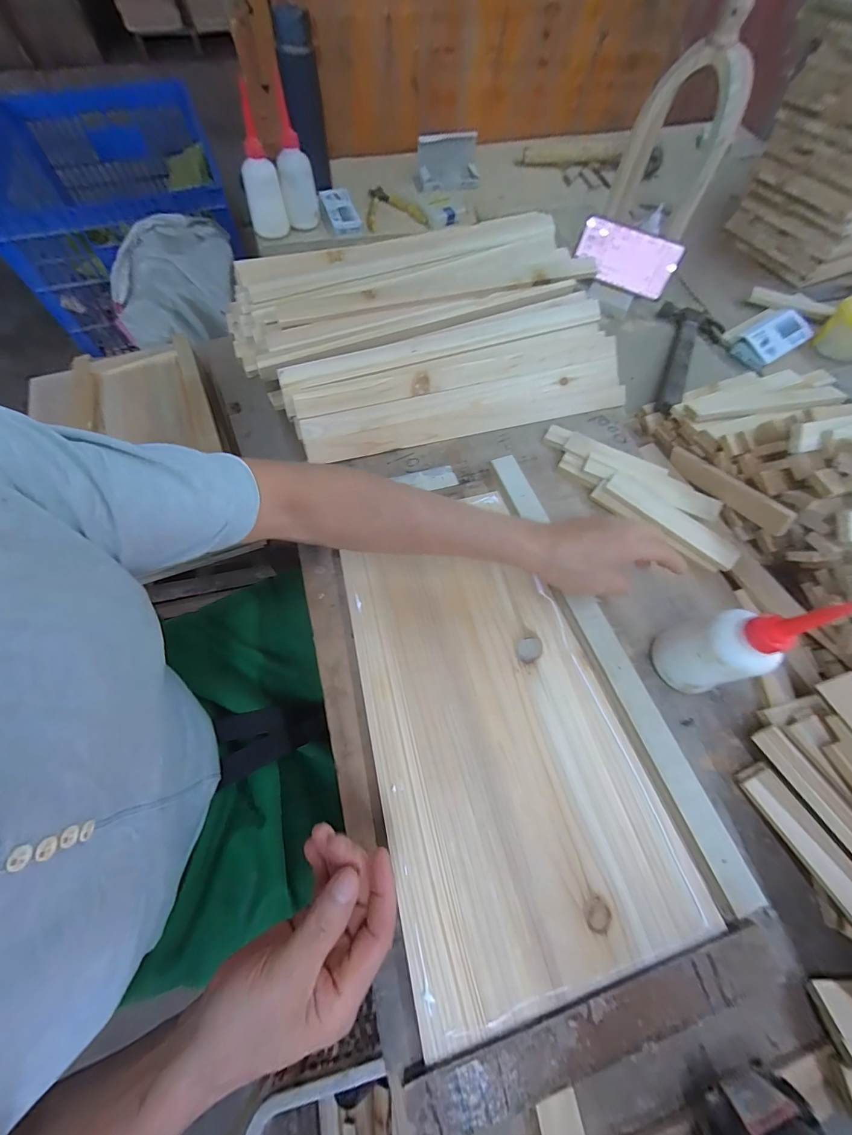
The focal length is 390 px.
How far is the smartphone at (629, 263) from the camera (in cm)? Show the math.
Edge pixels: (578, 241), (672, 276)
True size across the line of sight ~ 16.3 cm
Size in the image = sqrt((672 - 578)**2 + (276 - 241)**2) = 100 px
Distance from the camera = focal length * true size / size in the image = 390 * 16.3 / 100 = 63.6 cm
